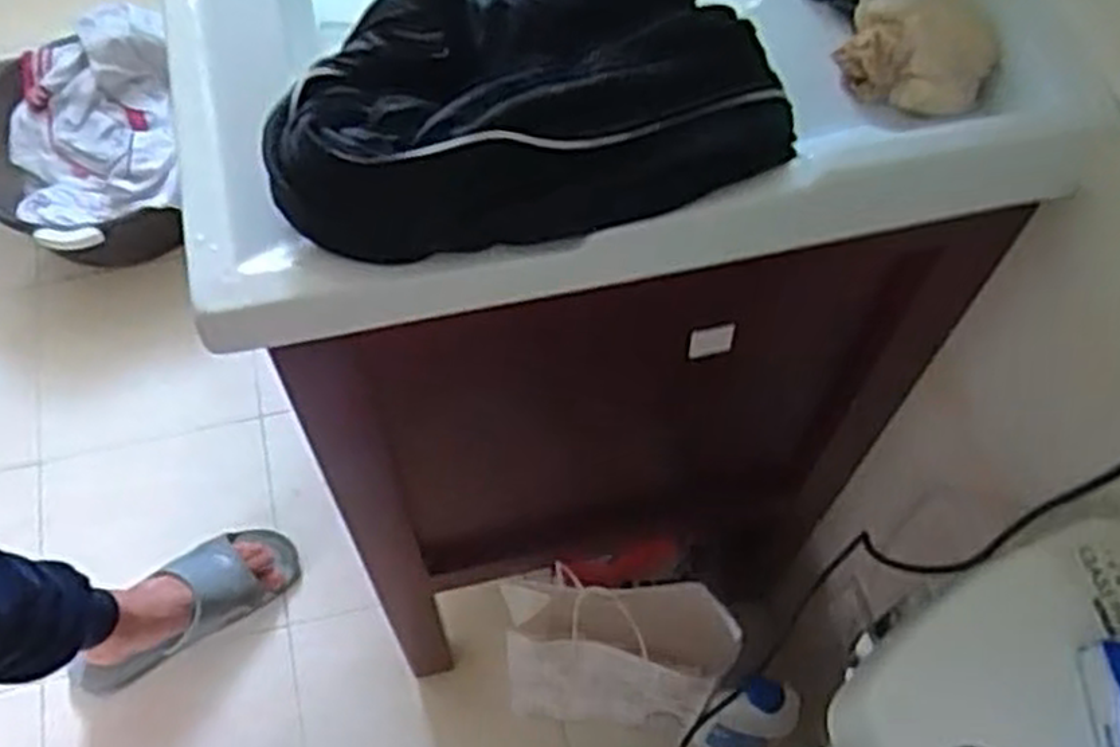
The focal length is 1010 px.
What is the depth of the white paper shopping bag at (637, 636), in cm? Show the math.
Opposite edges: (506, 639), (740, 651)
Real size: about 24.7 cm
Size in pixels = sqrt((740 - 506)^2 + (651 - 639)^2) = 234 px
Depth = focal length * real size / size in pixels = 1010 * 24.7 / 234 = 106.6 cm
